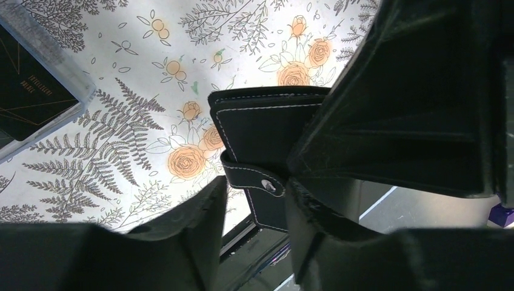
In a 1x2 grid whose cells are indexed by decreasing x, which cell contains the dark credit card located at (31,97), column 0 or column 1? Column 1.
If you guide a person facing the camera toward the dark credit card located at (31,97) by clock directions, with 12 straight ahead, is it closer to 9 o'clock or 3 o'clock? 3 o'clock.
